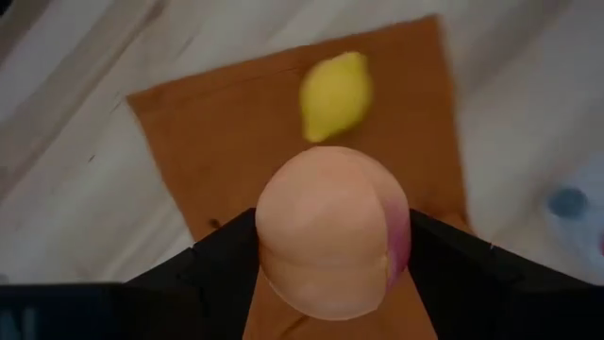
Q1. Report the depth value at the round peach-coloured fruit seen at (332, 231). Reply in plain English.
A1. The round peach-coloured fruit seen at (332, 231) is at a depth of 0.081 m.

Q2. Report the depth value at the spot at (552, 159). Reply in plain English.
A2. The spot at (552, 159) is at a depth of 0.259 m.

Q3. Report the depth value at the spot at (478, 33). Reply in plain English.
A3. The spot at (478, 33) is at a depth of 0.227 m.

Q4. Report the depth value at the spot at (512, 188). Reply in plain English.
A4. The spot at (512, 188) is at a depth of 0.262 m.

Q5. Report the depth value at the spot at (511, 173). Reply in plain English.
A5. The spot at (511, 173) is at a depth of 0.258 m.

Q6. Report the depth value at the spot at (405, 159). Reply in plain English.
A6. The spot at (405, 159) is at a depth of 0.240 m.

